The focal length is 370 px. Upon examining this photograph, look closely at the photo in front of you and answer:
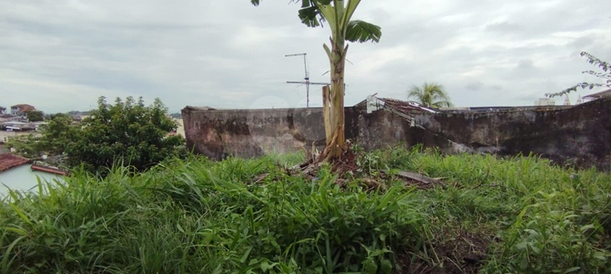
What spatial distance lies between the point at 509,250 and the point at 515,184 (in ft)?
3.44

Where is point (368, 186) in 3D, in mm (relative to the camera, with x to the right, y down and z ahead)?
(434, 339, 2593)

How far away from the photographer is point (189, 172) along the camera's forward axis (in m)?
2.47

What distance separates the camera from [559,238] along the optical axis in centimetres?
170

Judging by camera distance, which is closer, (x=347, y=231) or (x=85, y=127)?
(x=347, y=231)

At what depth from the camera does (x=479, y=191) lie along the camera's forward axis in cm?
257

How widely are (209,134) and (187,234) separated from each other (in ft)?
16.5

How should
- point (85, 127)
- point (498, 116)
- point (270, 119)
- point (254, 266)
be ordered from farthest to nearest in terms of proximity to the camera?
point (270, 119)
point (498, 116)
point (85, 127)
point (254, 266)

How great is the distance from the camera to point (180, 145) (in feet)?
17.1

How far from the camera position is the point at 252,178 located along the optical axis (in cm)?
267

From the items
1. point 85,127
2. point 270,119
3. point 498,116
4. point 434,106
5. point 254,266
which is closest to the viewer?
point 254,266

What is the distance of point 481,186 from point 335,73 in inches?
56.5

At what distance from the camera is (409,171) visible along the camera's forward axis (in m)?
3.08

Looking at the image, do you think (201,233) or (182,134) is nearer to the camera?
(201,233)

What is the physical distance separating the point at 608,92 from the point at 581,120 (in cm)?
51

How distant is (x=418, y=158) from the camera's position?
11.5ft

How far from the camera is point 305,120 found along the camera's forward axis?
20.1 ft

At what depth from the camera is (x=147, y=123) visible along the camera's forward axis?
4.93 m

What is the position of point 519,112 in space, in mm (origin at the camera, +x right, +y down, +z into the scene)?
(2875, -328, 5125)

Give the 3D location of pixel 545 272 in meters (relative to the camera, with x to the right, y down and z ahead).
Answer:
(1.02, 0.58, 1.63)

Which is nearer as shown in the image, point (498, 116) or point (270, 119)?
point (498, 116)

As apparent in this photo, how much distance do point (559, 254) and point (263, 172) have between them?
6.18 feet

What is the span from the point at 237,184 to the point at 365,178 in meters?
0.92
